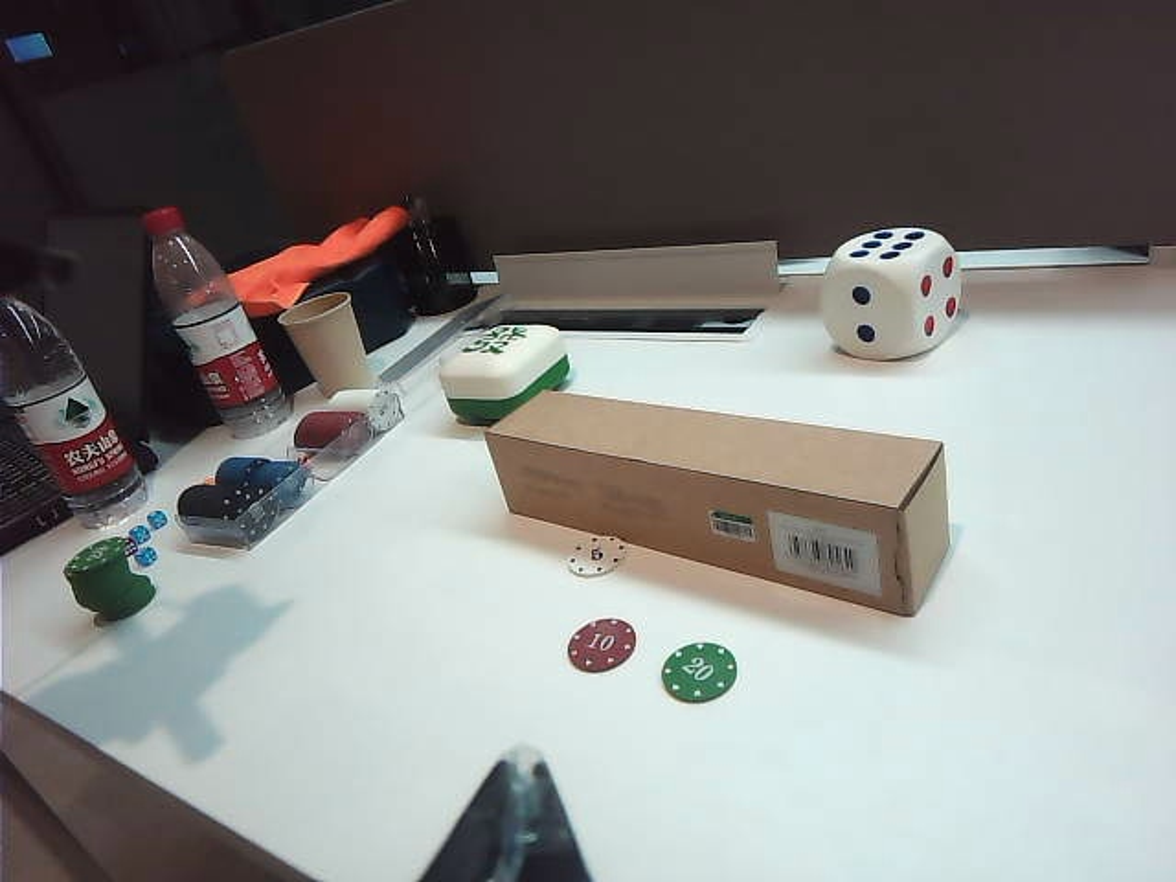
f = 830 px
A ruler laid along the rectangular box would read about 0.292m.
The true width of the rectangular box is 0.092m.
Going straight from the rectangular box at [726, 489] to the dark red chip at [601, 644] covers 0.110m.
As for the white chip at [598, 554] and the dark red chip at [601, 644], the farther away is the white chip.
